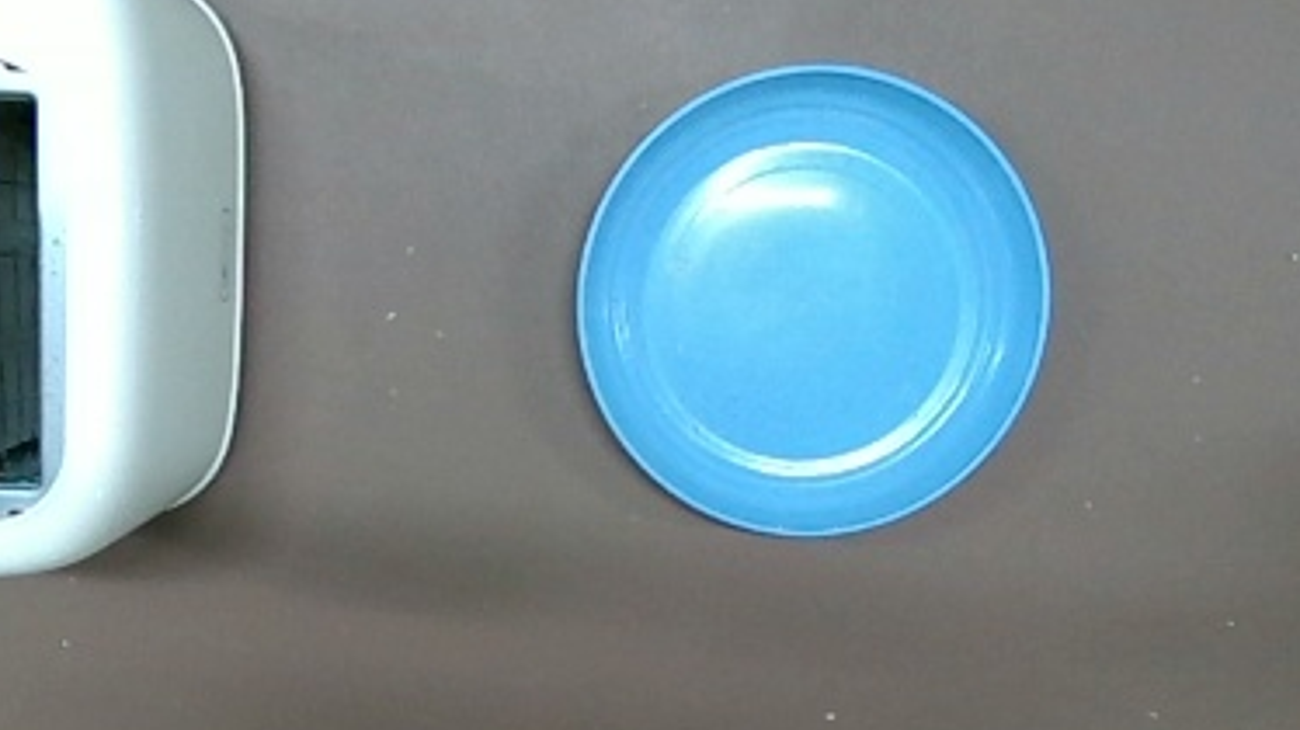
> Of the two, the blue plate at column 811, row 290 and the toaster at column 53, row 85, which is closest to the camera?
Looking at the blue plate at column 811, row 290 and the toaster at column 53, row 85, what sits nearer the lens is the toaster.
> How wide is the blue plate at column 811, row 290 from the gripper's point of view? Roughly is fine.
The blue plate at column 811, row 290 measures 197 millimetres across.
